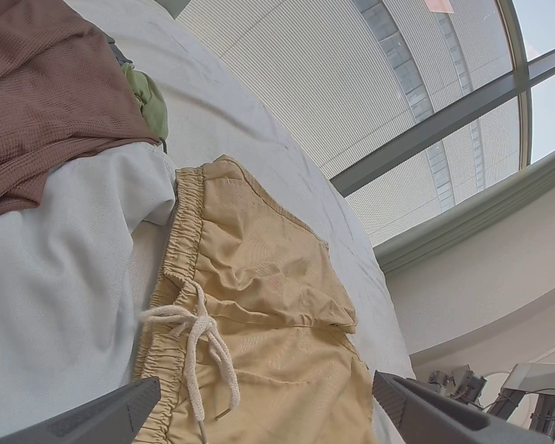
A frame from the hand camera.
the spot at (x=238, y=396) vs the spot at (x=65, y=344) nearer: The spot at (x=65, y=344).
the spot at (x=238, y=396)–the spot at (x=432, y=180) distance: 191.7 cm.
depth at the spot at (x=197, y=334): 14.8 cm.
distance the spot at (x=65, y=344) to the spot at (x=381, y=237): 210.1 cm.
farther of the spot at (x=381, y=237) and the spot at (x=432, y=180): The spot at (x=381, y=237).
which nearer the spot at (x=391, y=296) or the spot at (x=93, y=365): The spot at (x=93, y=365).
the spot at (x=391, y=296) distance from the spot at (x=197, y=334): 226.7 cm.
